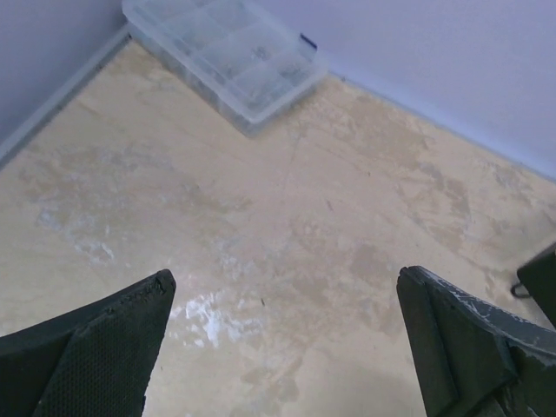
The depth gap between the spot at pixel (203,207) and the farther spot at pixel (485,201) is 7.9 centimetres.
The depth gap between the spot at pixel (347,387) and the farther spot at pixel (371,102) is 17.0 centimetres.
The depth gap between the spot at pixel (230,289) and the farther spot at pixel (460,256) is 6.4 centimetres.
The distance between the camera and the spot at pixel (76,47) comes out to 42.7 centimetres.
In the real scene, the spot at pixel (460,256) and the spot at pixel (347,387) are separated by 19.5 centimetres, point to point.
